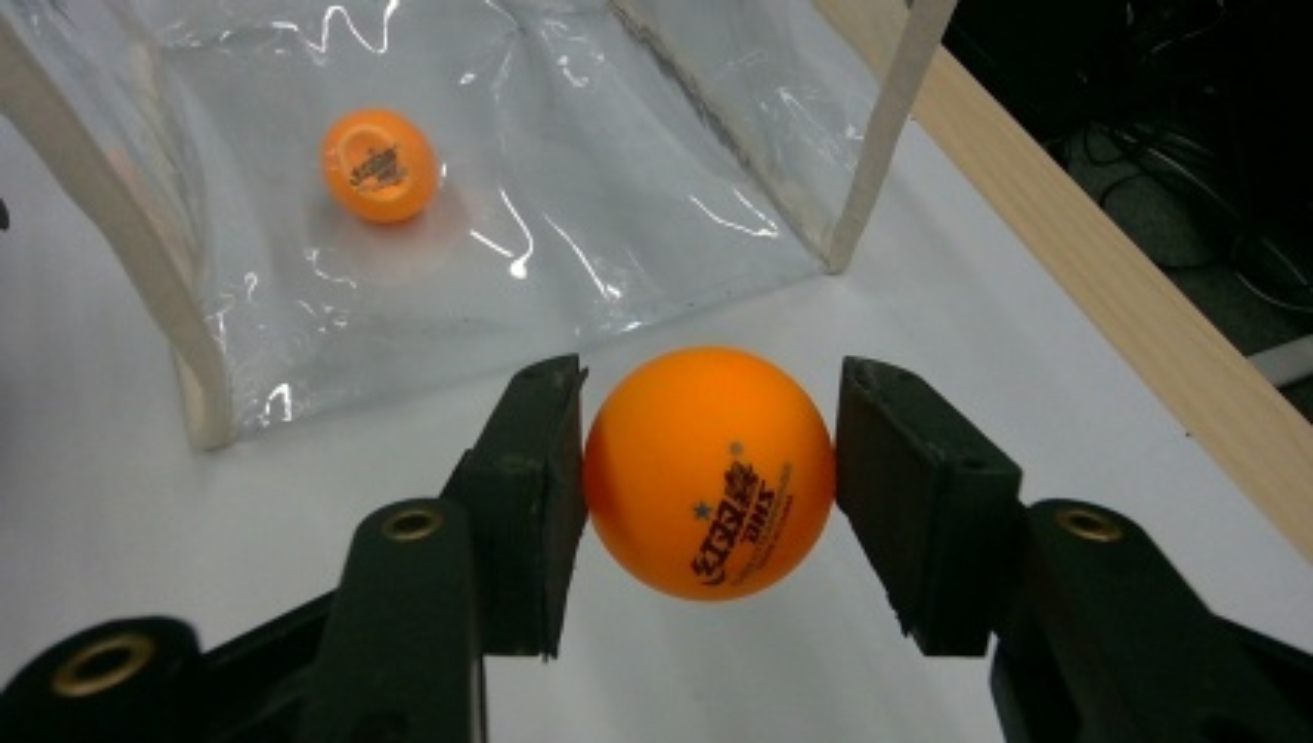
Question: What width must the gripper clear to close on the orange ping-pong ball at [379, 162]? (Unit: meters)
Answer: 0.039 metres.

